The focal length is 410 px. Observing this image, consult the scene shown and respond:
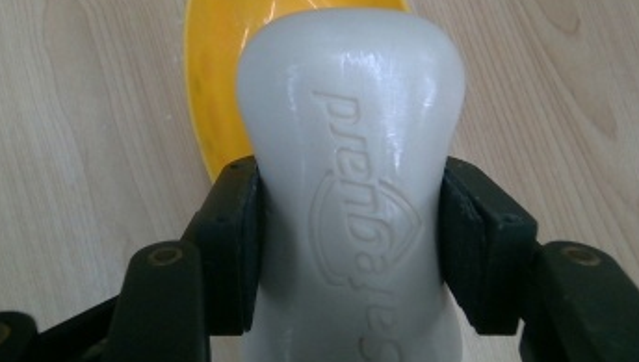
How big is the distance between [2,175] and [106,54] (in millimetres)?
72

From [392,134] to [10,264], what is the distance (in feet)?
0.632

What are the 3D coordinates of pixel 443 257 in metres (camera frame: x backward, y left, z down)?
(-0.080, -0.024, 0.015)

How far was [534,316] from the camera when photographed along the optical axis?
6.8 centimetres

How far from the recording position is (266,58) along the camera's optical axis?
0.225 ft

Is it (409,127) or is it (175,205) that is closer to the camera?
(409,127)

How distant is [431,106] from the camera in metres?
0.069

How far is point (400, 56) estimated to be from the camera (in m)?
0.067

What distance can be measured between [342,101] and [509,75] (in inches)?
5.86

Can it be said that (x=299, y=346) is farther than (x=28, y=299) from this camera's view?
No

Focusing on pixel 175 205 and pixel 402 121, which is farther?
pixel 175 205

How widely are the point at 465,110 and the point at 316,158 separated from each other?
137mm

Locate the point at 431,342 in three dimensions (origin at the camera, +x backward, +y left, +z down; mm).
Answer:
(-73, -20, 29)

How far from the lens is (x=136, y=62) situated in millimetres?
181

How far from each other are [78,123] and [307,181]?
158mm

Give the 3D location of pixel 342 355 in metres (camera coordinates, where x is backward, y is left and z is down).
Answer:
(-0.069, -0.004, 0.029)

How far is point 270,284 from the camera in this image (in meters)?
0.076

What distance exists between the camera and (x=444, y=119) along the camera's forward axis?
0.235 feet

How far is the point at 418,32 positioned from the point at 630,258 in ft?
0.578

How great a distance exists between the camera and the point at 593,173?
7.19 inches

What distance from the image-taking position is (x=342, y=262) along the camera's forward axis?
0.068 metres
